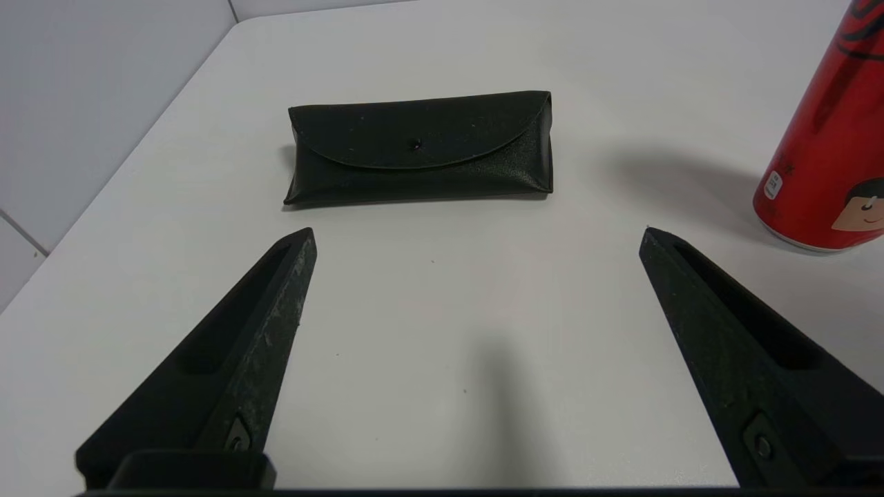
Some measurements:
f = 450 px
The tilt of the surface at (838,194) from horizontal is 88 degrees.
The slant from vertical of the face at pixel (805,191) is 3 degrees.
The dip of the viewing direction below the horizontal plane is 45 degrees.
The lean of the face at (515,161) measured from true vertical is 65 degrees.
